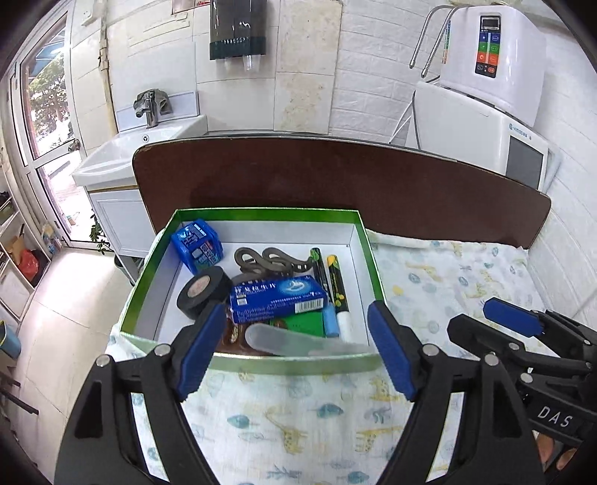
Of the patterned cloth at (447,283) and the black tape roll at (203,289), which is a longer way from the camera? My answer is the patterned cloth.
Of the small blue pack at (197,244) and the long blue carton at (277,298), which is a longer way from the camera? My answer is the small blue pack.
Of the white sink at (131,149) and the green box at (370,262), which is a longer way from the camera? My answer is the white sink.
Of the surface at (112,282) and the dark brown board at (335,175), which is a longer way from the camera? My answer is the surface at (112,282).
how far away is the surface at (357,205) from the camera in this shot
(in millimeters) About 323mm.
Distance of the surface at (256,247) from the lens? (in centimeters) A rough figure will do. About 35cm.
